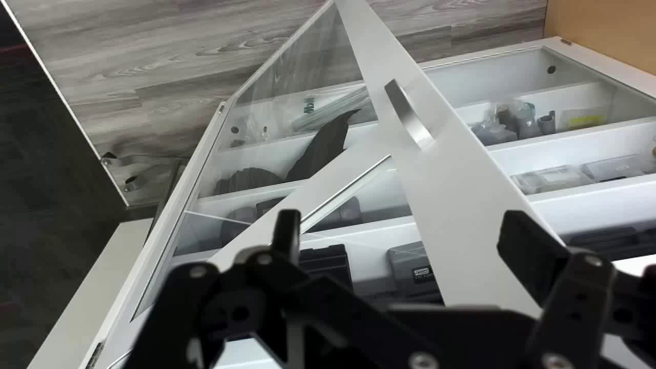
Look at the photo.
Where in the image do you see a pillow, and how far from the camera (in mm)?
I'd need a view that shows the pillow, and this one doesn't.

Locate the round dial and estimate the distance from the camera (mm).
No round dial in view, so I can't say.

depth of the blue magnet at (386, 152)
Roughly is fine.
This photo doesn't show any blue magnet.

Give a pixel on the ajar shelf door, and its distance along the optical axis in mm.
(354, 164), 365 millimetres

